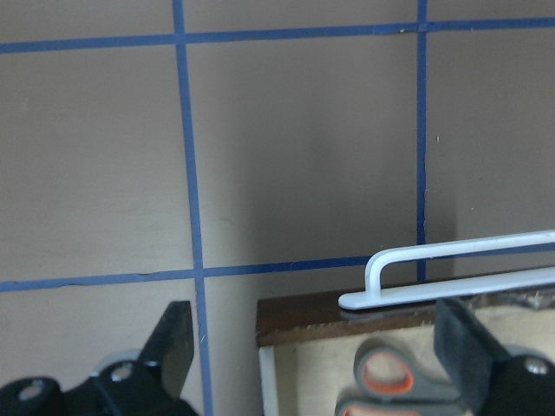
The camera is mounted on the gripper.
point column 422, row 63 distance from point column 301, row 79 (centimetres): 13
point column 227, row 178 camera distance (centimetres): 42
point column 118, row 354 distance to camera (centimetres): 43
